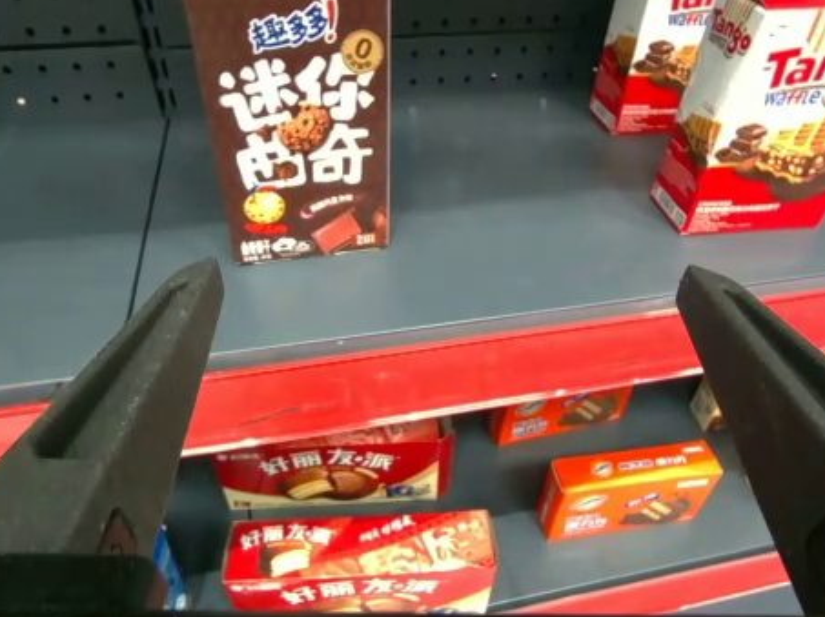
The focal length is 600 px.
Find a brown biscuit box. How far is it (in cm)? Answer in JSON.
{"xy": [288, 108], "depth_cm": 25.8}
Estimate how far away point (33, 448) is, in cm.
7.6
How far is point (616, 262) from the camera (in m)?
0.298
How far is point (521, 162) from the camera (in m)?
0.379
